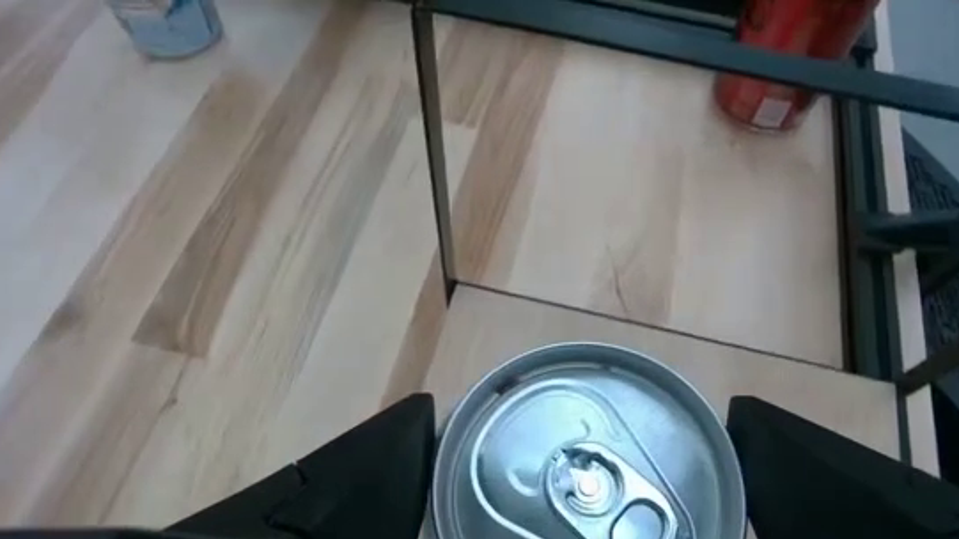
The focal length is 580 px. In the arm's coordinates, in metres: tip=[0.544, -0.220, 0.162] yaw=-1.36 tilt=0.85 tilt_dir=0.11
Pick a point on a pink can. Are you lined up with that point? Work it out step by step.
Pink can: pixel (580, 493)
Spot straight below the gripper: (585, 419)
Gap right in the image: about -0.001 m
Gap up in the image: about -0.014 m
Image right, in the arm's axes = (cos(yaw), sin(yaw)) = (cos(-1.36), sin(-1.36)) = (0.209, -0.978)
Image up, in the arm's axes = (-sin(yaw), cos(yaw)) = (0.978, 0.209)
Move = gap right * image right + gap up * image up = -0.001 * (0.209, -0.978) + (-0.014) * (0.978, 0.209) = (-0.014, -0.002) m
Target = tip + move = (0.544, -0.220) + (-0.014, -0.002) = (0.530, -0.222) m
Length of the move = sqrt((-0.014)^2 + (-0.002)^2) = 0.014 m
Lined up (within 0.02 m)? 0.014 < 0.02, so yes
